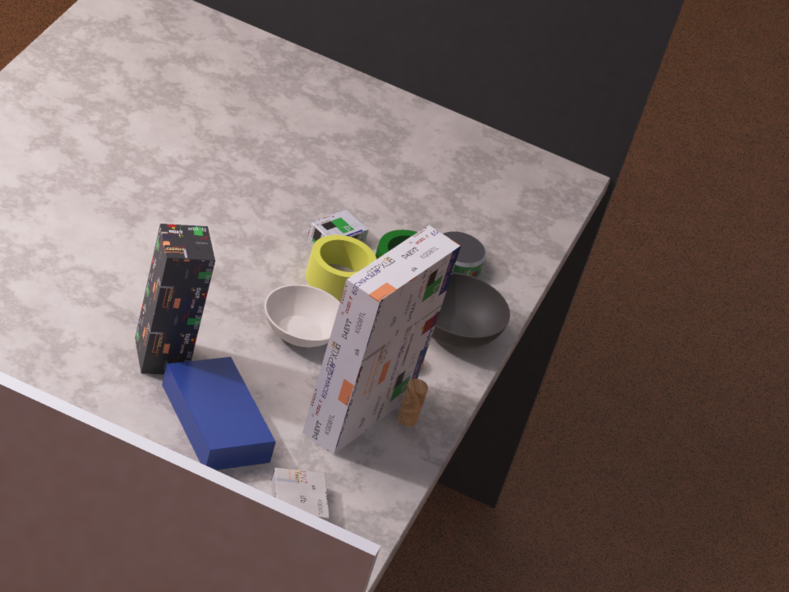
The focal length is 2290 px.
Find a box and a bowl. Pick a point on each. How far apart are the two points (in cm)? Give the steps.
Box: pixel (218, 413), depth ≈ 312.4 cm
Bowl: pixel (470, 313), depth ≈ 347.5 cm
Offset across the image ≈ 38.0 cm
Depth offset = 347.5 − 312.4 = 35.1 cm
Distance = √(offset across the image² + depth offset²) = √(38.0² + 35.1²) = 51.7 cm
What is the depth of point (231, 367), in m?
3.204
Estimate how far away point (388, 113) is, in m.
3.854
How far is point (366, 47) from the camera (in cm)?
389.9
